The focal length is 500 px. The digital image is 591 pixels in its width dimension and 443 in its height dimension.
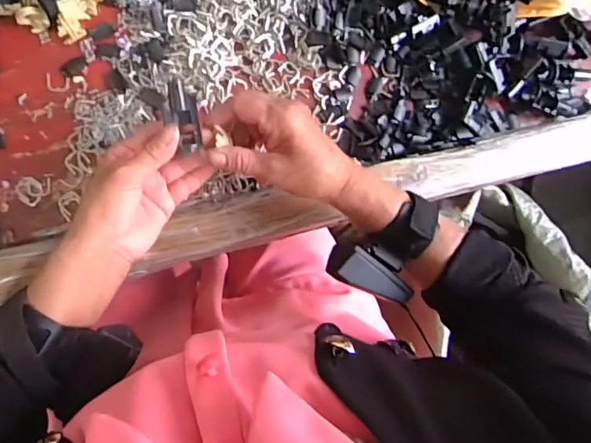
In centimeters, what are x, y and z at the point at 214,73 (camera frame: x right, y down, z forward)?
(-7.6, -14.0, 45.6)

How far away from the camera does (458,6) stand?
1.589 feet

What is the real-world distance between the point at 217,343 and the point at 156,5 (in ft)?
1.045

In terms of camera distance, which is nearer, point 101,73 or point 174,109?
point 174,109

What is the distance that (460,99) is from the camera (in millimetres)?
498

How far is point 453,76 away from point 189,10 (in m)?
0.266

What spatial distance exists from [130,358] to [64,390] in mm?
48

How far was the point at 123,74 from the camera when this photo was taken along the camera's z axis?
0.438 meters

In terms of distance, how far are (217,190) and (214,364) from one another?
0.211 metres

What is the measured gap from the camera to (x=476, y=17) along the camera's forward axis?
1.598 ft

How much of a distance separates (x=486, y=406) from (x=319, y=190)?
0.575 feet

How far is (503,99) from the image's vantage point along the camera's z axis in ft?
1.701

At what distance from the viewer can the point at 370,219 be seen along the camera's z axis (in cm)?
38.6

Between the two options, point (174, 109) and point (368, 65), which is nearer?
point (174, 109)

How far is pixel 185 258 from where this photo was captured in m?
0.430

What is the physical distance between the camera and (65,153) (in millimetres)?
426

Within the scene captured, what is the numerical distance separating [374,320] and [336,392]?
31.6 centimetres

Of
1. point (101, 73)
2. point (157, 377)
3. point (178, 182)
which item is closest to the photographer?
point (157, 377)

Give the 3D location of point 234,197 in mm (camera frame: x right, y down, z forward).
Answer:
(-57, -23, 453)

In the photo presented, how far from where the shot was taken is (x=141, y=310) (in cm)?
50.4

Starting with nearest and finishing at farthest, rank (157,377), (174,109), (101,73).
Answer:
(157,377) < (174,109) < (101,73)

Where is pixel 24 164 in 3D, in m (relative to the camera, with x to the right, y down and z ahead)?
(-0.238, -0.050, 0.418)
